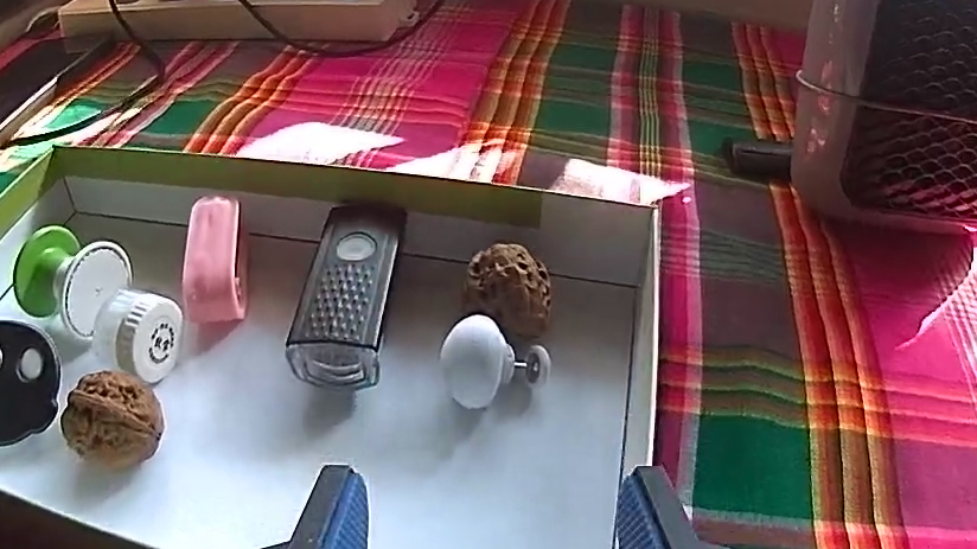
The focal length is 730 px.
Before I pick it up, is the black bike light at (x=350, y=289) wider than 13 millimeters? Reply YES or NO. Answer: YES.
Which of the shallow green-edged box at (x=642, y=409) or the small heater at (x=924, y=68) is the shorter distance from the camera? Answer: shallow green-edged box
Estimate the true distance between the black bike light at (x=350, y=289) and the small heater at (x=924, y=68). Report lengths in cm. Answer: 22.3
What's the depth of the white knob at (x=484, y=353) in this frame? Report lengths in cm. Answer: 20.1
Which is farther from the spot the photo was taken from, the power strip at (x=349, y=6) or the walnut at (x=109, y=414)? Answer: power strip
